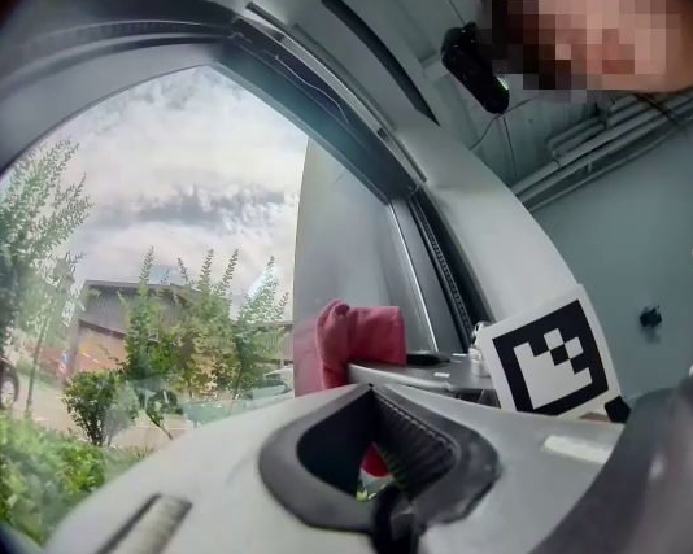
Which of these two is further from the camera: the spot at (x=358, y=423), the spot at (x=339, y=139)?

the spot at (x=339, y=139)

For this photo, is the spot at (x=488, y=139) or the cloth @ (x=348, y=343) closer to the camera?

the cloth @ (x=348, y=343)

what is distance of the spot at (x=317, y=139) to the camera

0.473 m

